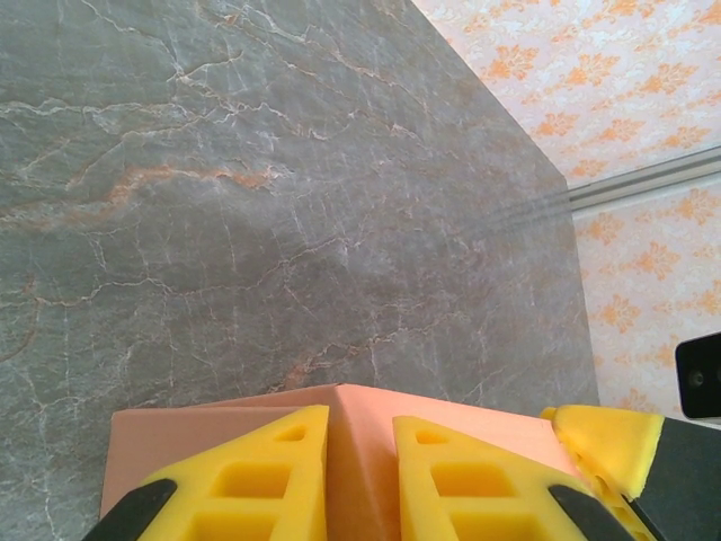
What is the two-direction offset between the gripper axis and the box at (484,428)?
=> right 39 millimeters, down 32 millimeters
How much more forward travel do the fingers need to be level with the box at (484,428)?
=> 34 millimeters
